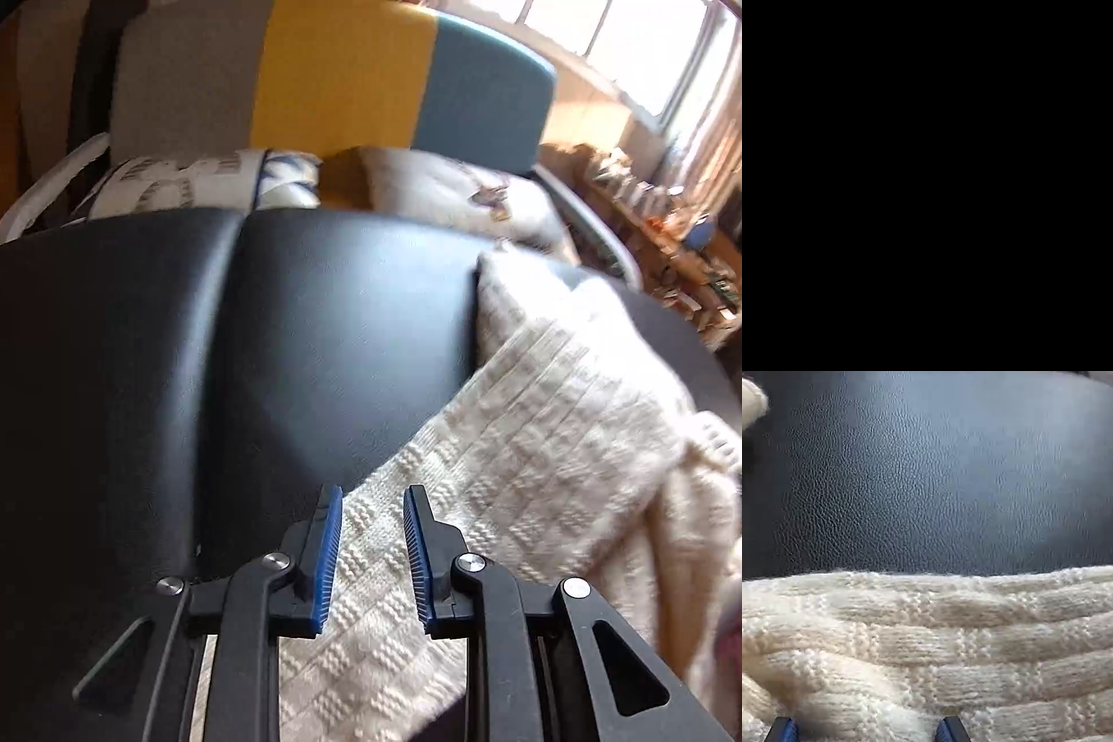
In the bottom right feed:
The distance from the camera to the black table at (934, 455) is 10 in.
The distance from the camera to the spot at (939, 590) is 5 in.
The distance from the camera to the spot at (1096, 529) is 8 in.
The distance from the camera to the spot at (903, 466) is 9 in.
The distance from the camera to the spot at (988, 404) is 11 in.
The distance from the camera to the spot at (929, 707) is 4 in.
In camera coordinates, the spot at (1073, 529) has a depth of 8 in.
